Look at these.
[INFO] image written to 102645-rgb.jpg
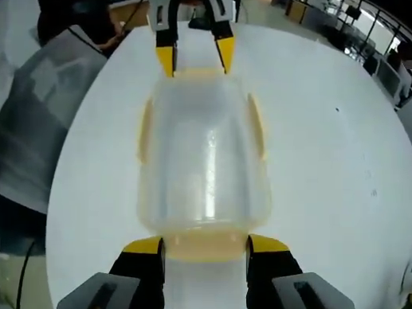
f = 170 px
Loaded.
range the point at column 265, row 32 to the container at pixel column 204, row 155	24 inches
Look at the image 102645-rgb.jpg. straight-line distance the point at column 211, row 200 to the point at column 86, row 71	18 inches
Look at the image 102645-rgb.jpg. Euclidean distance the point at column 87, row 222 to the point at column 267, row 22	163 inches
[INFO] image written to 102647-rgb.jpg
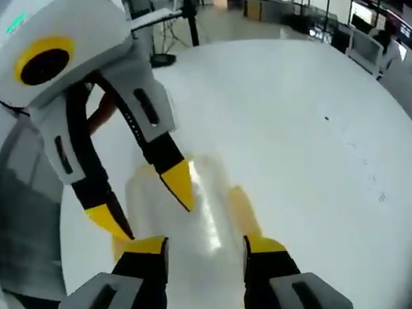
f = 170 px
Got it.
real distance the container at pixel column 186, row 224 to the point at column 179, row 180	5 inches
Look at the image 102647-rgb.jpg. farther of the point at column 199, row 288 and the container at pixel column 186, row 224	the container at pixel column 186, row 224
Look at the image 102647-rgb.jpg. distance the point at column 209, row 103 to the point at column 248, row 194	8 inches
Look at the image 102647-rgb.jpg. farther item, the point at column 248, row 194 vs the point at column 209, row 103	the point at column 209, row 103
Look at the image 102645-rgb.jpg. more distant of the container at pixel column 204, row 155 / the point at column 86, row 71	the point at column 86, row 71
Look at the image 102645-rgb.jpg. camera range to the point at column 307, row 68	15 inches
